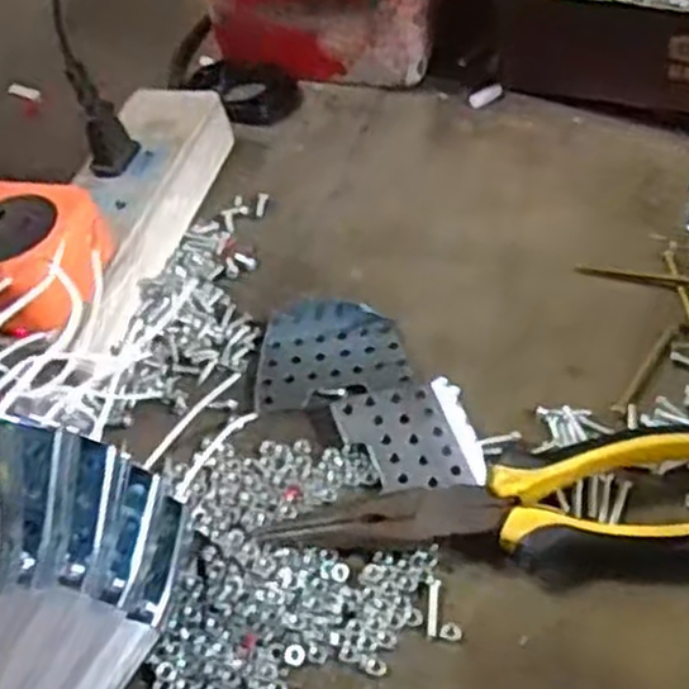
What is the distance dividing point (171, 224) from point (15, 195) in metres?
0.077

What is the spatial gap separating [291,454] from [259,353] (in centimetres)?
5.6

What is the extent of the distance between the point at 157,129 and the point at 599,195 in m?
0.228

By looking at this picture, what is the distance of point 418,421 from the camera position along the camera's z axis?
39.4 centimetres

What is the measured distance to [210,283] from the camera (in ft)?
1.534

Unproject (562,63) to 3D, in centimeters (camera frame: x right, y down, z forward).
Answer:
(12.7, -16.1, 55.2)

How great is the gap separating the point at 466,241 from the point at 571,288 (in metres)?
0.061

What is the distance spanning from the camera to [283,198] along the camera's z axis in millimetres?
509

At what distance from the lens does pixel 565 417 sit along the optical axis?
390 mm

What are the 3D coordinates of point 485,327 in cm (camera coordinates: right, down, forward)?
(6.6, -0.8, 43.8)

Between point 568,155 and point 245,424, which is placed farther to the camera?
point 568,155

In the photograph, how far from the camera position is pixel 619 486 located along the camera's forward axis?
368 mm

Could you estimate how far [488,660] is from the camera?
32.9cm

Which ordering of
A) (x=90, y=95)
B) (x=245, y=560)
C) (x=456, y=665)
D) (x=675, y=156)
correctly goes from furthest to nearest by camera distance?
(x=675, y=156), (x=90, y=95), (x=245, y=560), (x=456, y=665)

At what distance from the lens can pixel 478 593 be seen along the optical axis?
13.75 inches

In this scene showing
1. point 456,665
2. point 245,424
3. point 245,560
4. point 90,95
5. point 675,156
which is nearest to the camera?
point 456,665

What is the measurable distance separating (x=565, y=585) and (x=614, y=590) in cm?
1.8

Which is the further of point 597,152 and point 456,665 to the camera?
point 597,152

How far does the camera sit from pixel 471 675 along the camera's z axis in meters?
0.325

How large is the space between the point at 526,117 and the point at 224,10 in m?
0.182

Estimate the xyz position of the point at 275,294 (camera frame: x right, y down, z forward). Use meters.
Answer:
(-0.032, -0.023, 0.460)

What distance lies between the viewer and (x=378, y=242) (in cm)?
48.3

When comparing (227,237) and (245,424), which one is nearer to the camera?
(245,424)
